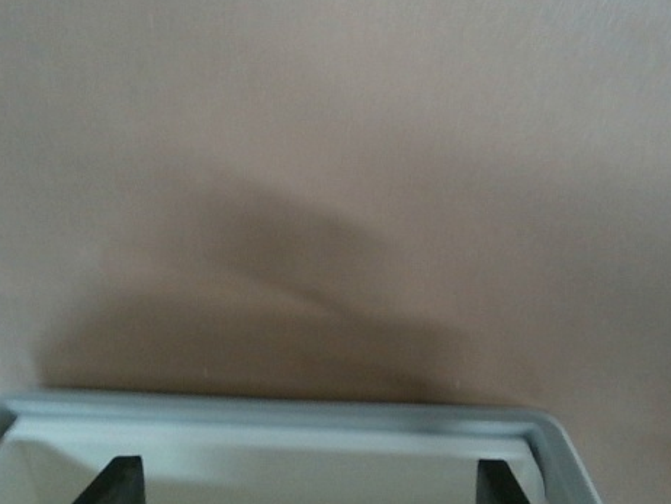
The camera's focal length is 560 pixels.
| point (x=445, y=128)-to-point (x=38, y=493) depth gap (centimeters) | 5.5 |
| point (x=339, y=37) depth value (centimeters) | 20.8 |
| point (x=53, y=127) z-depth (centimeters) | 22.9 |
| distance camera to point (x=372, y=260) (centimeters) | 24.6 |
